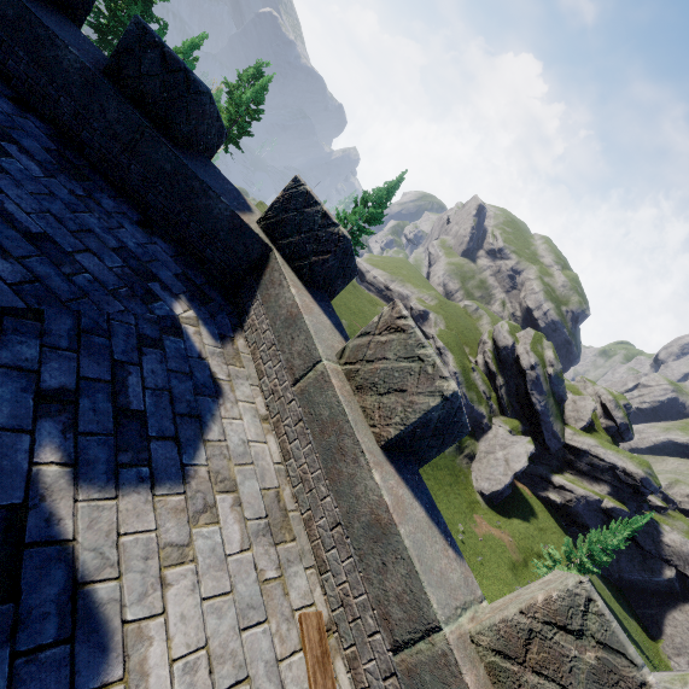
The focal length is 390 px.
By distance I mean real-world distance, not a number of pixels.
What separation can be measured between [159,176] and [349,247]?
115 inches

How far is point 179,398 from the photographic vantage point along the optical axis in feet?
13.2

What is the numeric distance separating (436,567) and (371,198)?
35420 mm

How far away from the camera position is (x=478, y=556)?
3720cm

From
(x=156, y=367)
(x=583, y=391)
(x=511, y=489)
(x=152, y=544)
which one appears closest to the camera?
(x=152, y=544)

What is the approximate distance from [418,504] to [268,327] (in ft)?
9.58

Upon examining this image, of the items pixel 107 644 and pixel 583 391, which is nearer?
pixel 107 644

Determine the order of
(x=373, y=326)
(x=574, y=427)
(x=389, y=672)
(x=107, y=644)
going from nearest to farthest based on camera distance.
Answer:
(x=107, y=644) < (x=389, y=672) < (x=373, y=326) < (x=574, y=427)

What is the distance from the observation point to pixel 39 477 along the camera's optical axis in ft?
8.99

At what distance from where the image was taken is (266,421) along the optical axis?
479cm

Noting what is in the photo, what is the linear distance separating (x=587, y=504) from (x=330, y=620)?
5754 cm

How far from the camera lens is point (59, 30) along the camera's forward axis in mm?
5308

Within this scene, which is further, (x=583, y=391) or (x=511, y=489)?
(x=583, y=391)

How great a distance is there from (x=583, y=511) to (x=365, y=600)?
57870 mm

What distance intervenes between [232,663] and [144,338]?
3032 millimetres

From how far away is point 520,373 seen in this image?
5348 cm

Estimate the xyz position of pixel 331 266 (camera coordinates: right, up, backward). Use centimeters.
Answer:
(-18, 115, -560)

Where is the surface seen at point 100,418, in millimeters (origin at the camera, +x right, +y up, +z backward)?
(-2002, -599, -3305)

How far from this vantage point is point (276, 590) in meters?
3.45

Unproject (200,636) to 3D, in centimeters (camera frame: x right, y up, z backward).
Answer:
(-99, -202, -281)

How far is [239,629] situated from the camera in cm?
300

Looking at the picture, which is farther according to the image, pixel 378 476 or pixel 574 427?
pixel 574 427

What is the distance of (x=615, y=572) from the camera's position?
50.8 metres
